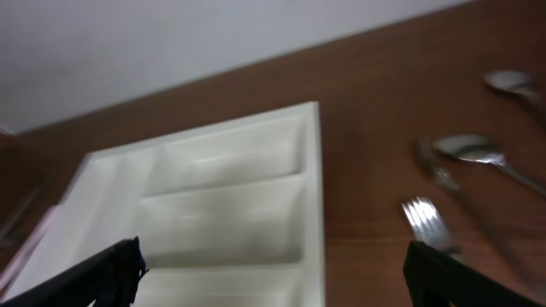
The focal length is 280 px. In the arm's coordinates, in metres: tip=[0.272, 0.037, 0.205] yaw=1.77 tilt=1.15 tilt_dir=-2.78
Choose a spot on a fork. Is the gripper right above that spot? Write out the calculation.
Fork: pixel (431, 231)
Where the gripper would land: below the picture
Error right in the picture ≈ 0.094 m
Error up in the picture ≈ 0.084 m
Picture right, in the arm's axes = (cos(yaw), sin(yaw)) = (cos(1.77), sin(1.77)) = (-0.198, 0.980)
Picture up, in the arm's axes = (-sin(yaw), cos(yaw)) = (-0.980, -0.198)
Move = error right × picture right + error up × picture up = 0.094 × (-0.198, 0.980) + 0.084 × (-0.980, -0.198) = (-0.101, 0.075) m
Target = tip + move = (0.272, 0.037) + (-0.101, 0.075) = (0.171, 0.112) m
Distance to move = √((-0.101)² + 0.075²) = 0.126 m
Lined up (within 0.02 m)? 0.126 ≥ 0.02, so no
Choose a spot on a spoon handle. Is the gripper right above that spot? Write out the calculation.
Spoon handle: pixel (530, 182)
Where the gripper would land: below the picture
Error right in the picture ≈ 0.195 m
Error up in the picture ≈ 0.120 m
Picture right, in the arm's axes = (cos(yaw), sin(yaw)) = (cos(1.77), sin(1.77)) = (-0.198, 0.980)
Picture up, in the arm's axes = (-sin(yaw), cos(yaw)) = (-0.980, -0.198)
Move = error right × picture right + error up × picture up = 0.195 × (-0.198, 0.980) + 0.120 × (-0.980, -0.198) = (-0.156, 0.167) m
Target = tip + move = (0.272, 0.037) + (-0.156, 0.167) = (0.116, 0.204) m
Distance to move = √((-0.156)² + 0.167²) = 0.229 m
Lined up (within 0.02 m)? 0.229 ≥ 0.02, so no
